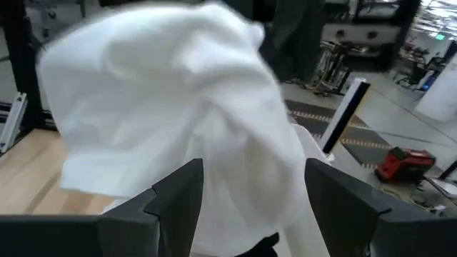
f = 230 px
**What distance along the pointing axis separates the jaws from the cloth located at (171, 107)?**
In the gripper's forward direction, the gap from the tips to the cloth located at (171, 107) measures 2.6 centimetres.

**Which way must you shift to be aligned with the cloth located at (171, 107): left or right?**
Relative to the end effector, the cloth located at (171, 107) falls on the left.

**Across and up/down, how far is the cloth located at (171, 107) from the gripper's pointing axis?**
In the end effector's frame, pointing the fingers straight at the cloth located at (171, 107) calls for a shift of 4.4 centimetres left and 2.2 centimetres up.

